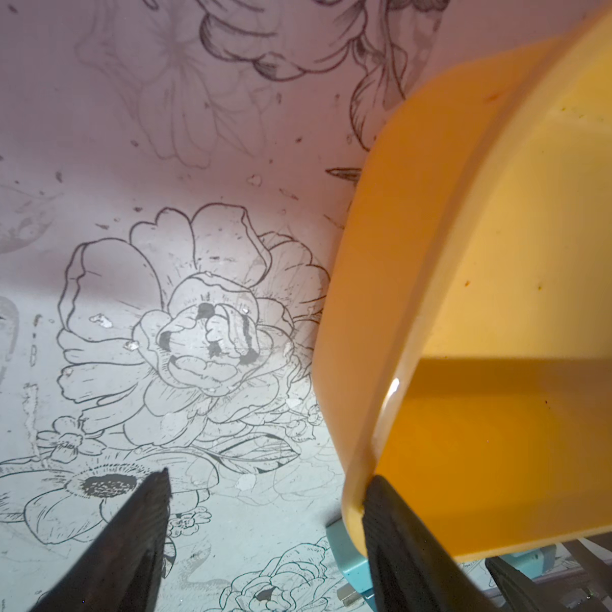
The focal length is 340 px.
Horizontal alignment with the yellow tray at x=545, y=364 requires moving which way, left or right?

right

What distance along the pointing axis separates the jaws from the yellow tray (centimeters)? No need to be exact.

10

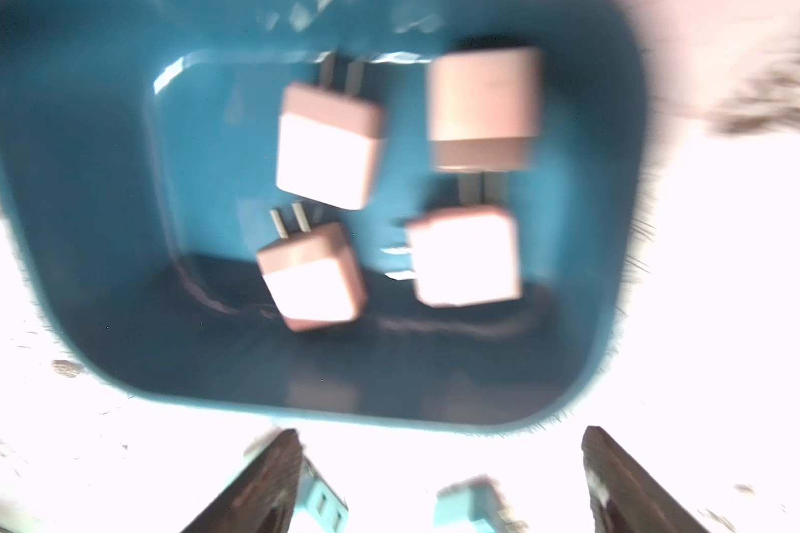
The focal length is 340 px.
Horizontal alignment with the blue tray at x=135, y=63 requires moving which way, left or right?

left

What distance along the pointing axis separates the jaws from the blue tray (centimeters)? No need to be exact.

12

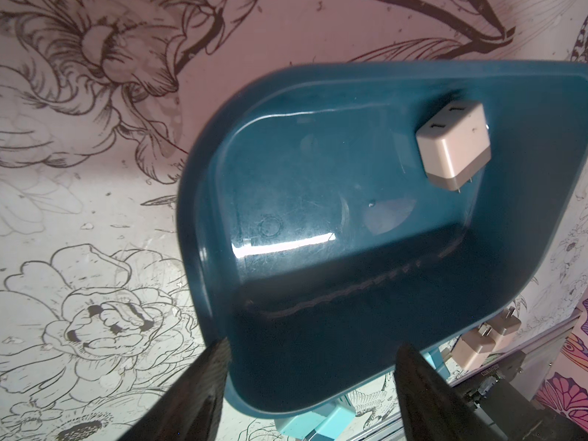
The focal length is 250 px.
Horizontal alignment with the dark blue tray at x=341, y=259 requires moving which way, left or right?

right

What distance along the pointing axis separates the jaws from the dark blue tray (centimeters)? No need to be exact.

9

